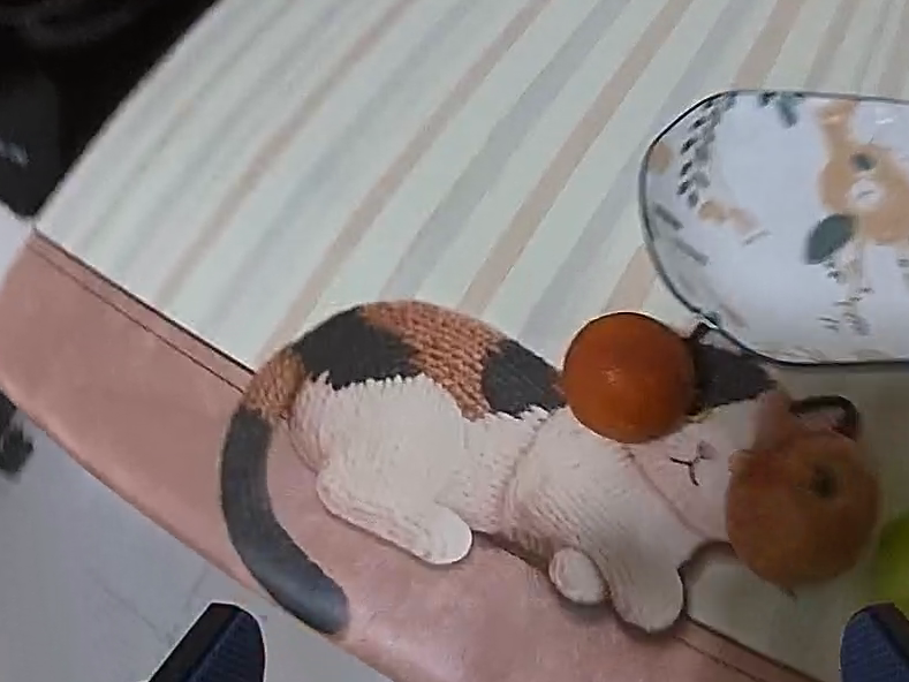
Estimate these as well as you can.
Operator: If told to leave out the narrower object, which of the dark orange fruit at <630, 376> or the oval leaf-patterned plate at <872, 224> would you keep?
(A) the dark orange fruit
(B) the oval leaf-patterned plate
Robot: (B) the oval leaf-patterned plate
Operator: When carrying the oval leaf-patterned plate at <872, 224> past obstacles, does the arm need more clearance than with the dark orange fruit at <630, 376>?
(A) yes
(B) no
Robot: (A) yes
Operator: To get the dark orange fruit at <630, 376> out of the picture by the shortest sideways route, do I slide it right or left?
(A) left
(B) right
Robot: (B) right
Operator: Suppose the oval leaf-patterned plate at <872, 224> gets bumped rightward in the photo. Does that move it toward the centre?
(A) yes
(B) no
Robot: (B) no
